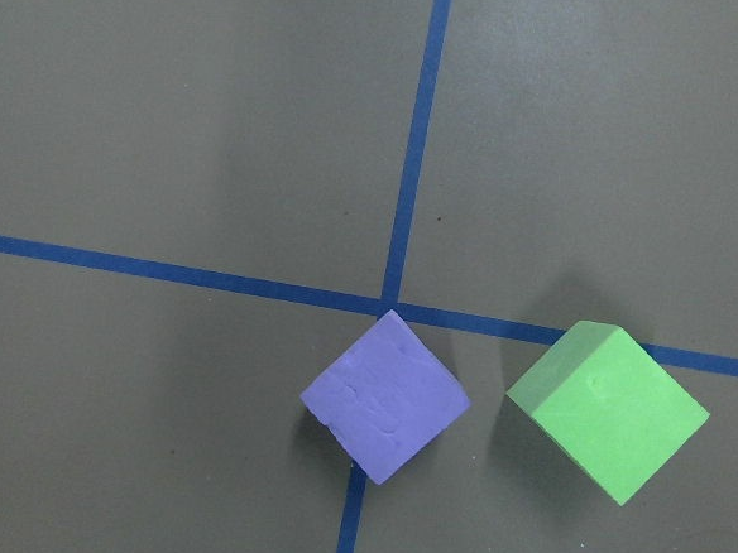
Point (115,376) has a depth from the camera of 345 millimeters.
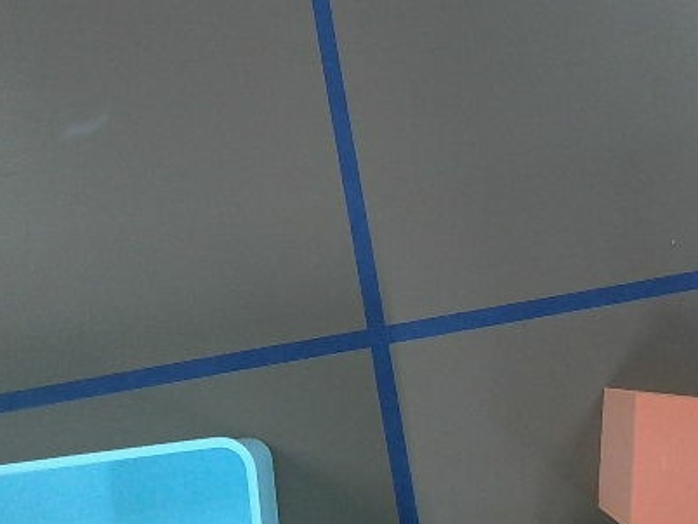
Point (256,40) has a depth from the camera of 457 millimeters.
